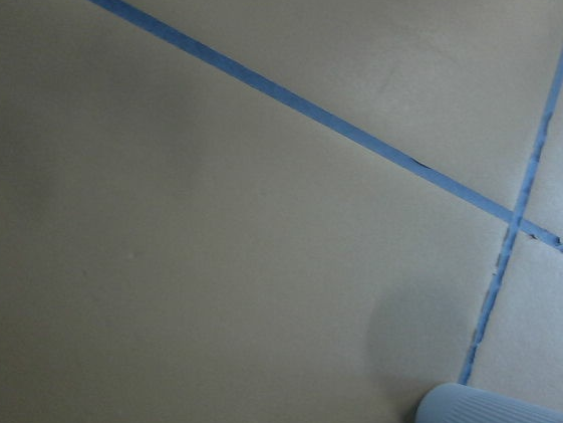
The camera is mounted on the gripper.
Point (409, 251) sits 34.0 cm from the camera.
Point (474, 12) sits 36.3 cm from the camera.
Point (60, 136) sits 26.8 cm from the camera.
